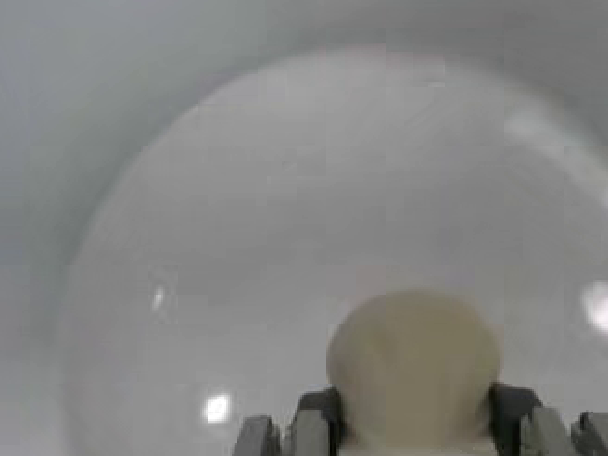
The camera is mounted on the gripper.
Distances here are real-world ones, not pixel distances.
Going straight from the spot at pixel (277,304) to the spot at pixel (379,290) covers 2.1 inches.
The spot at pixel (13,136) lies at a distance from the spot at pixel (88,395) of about 5.2 inches.
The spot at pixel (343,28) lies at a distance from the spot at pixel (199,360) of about 7.3 inches.
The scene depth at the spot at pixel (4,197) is 12.7 inches.
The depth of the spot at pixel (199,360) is 12.4 inches.
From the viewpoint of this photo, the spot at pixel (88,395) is 12.1 inches away.
